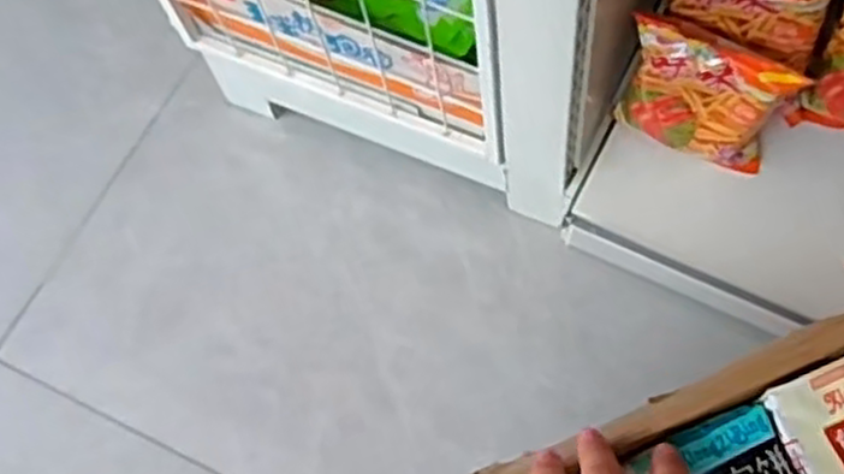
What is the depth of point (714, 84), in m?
0.706
